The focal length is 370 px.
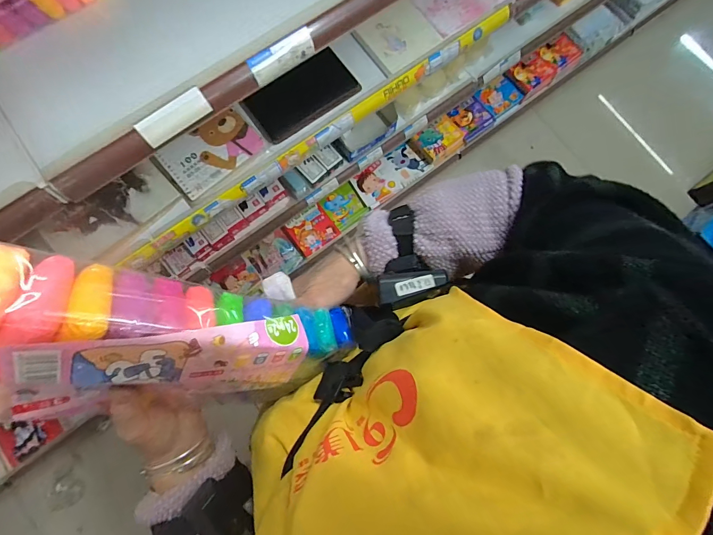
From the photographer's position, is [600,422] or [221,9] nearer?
[600,422]

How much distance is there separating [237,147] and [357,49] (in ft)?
1.063

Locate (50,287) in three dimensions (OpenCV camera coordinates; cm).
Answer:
(-16.8, 1.1, 20.4)

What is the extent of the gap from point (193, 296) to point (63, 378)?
0.086m

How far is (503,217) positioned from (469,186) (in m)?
0.044

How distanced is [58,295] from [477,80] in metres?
1.142

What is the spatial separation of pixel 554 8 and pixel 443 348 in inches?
51.81

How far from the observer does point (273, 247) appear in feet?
4.251

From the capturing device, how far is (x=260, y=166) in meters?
0.719

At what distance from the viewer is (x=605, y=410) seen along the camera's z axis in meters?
0.166

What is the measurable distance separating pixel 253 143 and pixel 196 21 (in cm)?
21.9

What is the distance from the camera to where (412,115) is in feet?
3.420

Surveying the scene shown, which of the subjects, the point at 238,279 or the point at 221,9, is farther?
the point at 238,279

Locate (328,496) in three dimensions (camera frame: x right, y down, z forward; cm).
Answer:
(-1.5, 12.7, 20.6)

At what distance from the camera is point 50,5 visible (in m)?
0.468

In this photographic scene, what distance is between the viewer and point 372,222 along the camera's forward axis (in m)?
0.377

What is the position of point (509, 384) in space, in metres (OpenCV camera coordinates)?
(0.080, 0.061, 0.193)

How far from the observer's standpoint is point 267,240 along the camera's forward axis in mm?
1291

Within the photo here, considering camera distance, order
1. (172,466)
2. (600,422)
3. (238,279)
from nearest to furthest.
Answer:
1. (600,422)
2. (172,466)
3. (238,279)

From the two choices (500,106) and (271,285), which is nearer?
(271,285)

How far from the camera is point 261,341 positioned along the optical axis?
28.6 centimetres

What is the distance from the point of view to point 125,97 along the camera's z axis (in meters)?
0.668

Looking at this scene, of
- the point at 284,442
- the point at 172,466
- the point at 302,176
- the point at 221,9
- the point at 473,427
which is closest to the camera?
the point at 473,427
